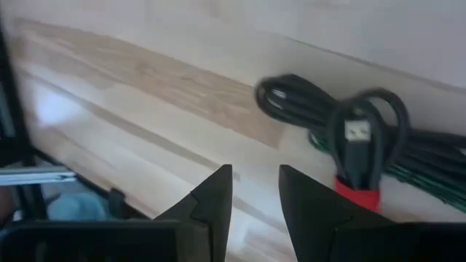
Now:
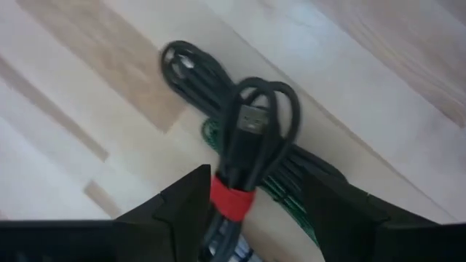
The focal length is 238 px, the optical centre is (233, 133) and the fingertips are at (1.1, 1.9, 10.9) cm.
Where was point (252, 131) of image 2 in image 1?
[362, 141]
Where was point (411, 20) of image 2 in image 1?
out of view
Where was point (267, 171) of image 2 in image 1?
[387, 163]
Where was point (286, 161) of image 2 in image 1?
[405, 150]
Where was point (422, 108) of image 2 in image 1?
out of view
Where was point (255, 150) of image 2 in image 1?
[369, 155]
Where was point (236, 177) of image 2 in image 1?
[358, 180]
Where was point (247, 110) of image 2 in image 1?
[351, 125]
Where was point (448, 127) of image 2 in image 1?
out of view
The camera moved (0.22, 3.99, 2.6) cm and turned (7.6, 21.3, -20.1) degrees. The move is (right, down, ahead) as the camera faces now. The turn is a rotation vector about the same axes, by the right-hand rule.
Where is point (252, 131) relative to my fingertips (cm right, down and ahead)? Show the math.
Match in image 1: (362, 141)
Lens distortion: small
With the camera's turn undone = (362, 141) rotated by (-7.6, -21.3, 20.1) degrees = (251, 196)
Disparity in y = 196 - 131 = 65 px
Pixels from centre = 196 - 133 = 63 px
Depth = (focal length * move down - pixels from centre * move ahead) / disparity = (238 * 3.99 - 63 * 2.6) / 65 = (949.62 - 163.8) / 65 = 785.82 / 65 = 12.1 cm
Right of the camera = (x - centre x) * depth / focal length = (252 - 233) * 12.1 / 238 = 1.0 cm
Down from the camera = (y - centre y) * depth / focal length = (131 - 133) * 12.1 / 238 = -0.1 cm
Offset = (right, down, depth) - fingertips = (1.0, -0.1, 12.1) - (1.1, 1.9, 10.9) = (-0.1, -2.0, 1.2) cm
Would closing now pinch that exact spot? no
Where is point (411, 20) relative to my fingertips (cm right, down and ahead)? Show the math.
Match in image 1: out of view, so can't triangulate
Depth: about 14.3 cm
Right of the camera: about 10.9 cm
Down from the camera: about -6.9 cm
Offset = (right, down, depth) - fingertips = (10.9, -6.9, 14.3) - (1.1, 1.9, 10.9) = (9.8, -8.8, 3.4) cm
Would closing now pinch that exact spot? no
